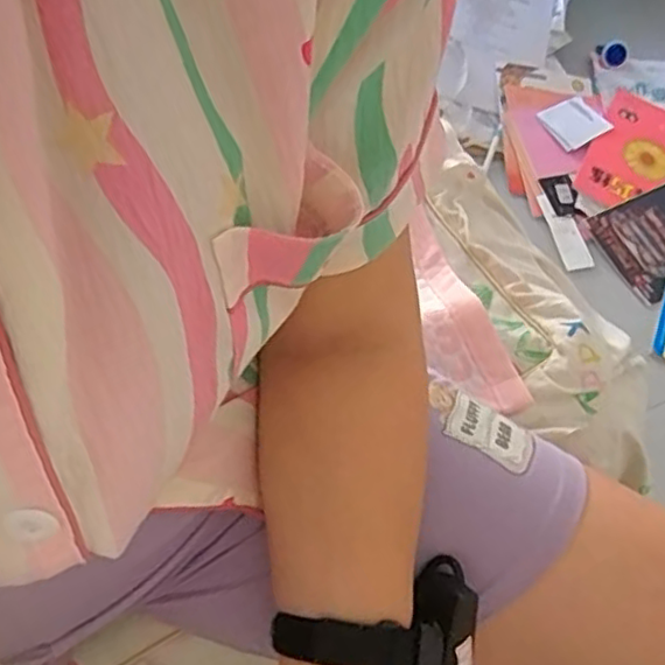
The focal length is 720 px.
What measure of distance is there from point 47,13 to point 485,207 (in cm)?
50.7

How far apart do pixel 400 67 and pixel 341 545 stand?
225mm

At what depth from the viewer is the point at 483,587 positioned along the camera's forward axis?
40.7 centimetres

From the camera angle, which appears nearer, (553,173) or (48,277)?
(48,277)

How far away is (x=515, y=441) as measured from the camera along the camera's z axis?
44.9 centimetres

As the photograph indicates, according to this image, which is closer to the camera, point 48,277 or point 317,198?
point 48,277

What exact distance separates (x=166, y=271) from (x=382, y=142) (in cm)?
10.6

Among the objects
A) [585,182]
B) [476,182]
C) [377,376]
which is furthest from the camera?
[585,182]

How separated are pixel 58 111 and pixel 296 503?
0.791 feet

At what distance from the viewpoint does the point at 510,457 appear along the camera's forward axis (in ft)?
1.43

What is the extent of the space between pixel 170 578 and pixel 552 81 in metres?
1.22

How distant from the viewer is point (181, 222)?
0.23m

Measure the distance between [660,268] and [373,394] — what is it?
0.96 m

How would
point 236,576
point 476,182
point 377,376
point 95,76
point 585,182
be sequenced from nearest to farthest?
point 95,76 < point 377,376 < point 236,576 < point 476,182 < point 585,182

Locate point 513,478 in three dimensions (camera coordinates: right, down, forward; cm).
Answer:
(10.8, 8.7, 42.8)

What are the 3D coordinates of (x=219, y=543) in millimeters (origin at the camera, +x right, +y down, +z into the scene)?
(-66, 123, 424)

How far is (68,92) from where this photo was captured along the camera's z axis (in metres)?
0.20

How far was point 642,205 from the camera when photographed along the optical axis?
4.031ft

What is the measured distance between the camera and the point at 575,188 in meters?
1.24

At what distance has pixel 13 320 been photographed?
201 mm

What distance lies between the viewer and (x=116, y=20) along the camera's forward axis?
0.19 metres

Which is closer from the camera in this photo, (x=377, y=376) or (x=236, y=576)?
(x=377, y=376)

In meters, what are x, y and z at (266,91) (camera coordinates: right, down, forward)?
(-0.021, -0.076, 0.227)
